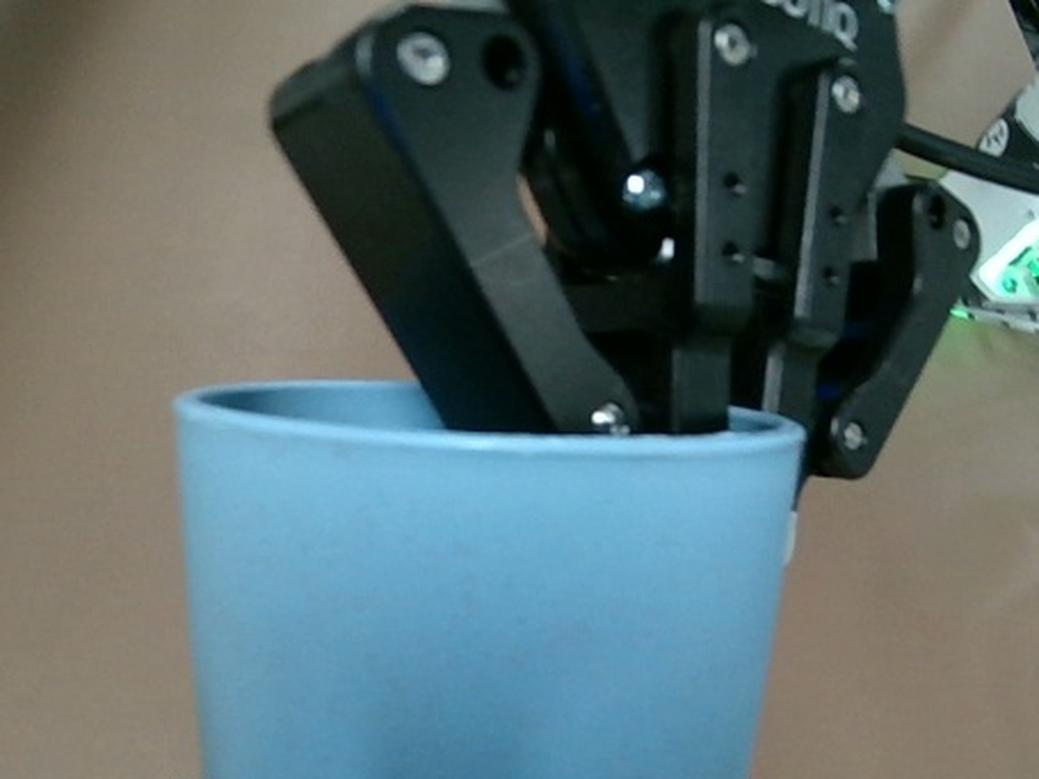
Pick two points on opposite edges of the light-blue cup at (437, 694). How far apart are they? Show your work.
Real size ≈ 8.0 cm
Opposite edges: (197, 694), (761, 694)
Size in the image = 761 - 197 = 564 px
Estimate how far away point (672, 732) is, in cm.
11.7
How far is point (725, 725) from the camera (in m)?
0.12
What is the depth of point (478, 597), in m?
0.11
